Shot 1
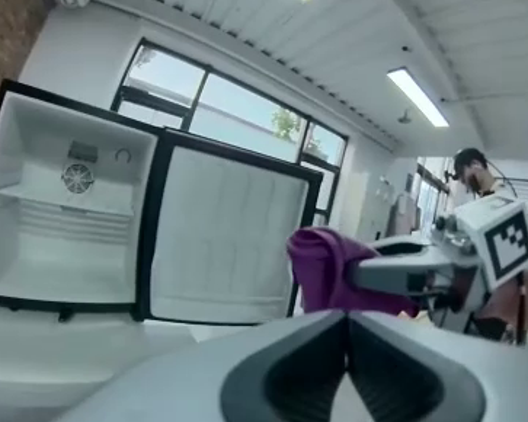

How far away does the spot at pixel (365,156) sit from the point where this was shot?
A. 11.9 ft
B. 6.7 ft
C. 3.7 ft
A.

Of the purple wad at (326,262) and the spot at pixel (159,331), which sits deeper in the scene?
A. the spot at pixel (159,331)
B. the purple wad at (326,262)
A.

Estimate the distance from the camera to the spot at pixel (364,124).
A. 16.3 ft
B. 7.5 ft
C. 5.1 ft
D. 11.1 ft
D.

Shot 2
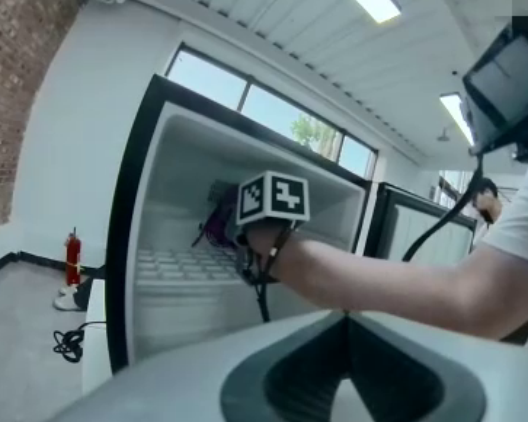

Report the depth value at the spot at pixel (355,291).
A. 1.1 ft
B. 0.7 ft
B.

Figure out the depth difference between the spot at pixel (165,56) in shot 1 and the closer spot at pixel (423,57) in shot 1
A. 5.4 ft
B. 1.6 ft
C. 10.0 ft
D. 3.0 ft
D.

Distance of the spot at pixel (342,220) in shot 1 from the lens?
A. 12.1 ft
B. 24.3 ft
A.

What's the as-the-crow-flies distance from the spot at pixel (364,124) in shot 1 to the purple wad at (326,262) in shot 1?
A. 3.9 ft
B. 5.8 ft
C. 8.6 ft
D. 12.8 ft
D.

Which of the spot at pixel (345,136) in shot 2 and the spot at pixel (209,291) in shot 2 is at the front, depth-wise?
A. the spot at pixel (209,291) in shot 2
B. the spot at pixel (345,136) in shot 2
A.

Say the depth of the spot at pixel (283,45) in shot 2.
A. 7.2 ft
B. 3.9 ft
A.

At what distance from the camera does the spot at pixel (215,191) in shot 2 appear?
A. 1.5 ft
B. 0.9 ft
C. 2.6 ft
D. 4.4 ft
A.

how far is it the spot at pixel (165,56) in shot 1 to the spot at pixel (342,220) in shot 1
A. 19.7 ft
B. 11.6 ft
B.

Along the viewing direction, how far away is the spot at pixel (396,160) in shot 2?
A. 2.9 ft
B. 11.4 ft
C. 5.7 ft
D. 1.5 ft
B.

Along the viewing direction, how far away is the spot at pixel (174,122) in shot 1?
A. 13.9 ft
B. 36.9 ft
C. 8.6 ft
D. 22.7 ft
C.

